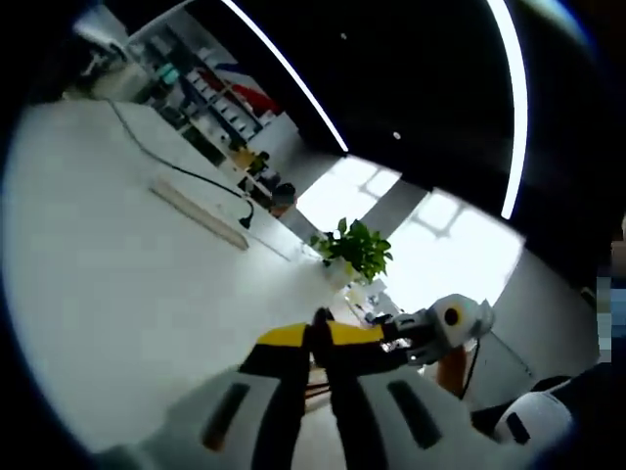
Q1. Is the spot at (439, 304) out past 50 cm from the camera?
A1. No

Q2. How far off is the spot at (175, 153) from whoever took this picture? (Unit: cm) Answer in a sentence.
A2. From the viewpoint of this photo, the spot at (175, 153) is 46.5 cm away.

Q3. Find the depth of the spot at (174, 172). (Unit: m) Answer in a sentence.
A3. The camera sees the spot at (174, 172) at a depth of 0.362 m.

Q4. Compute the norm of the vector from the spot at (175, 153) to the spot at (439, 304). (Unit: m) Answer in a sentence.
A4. Between the spot at (175, 153) and the spot at (439, 304), the distance is 0.716 m.

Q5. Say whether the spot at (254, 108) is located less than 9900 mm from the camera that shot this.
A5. Yes

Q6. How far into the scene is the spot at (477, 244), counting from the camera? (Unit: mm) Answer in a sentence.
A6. The range from the camera to the spot at (477, 244) is 2122 mm.

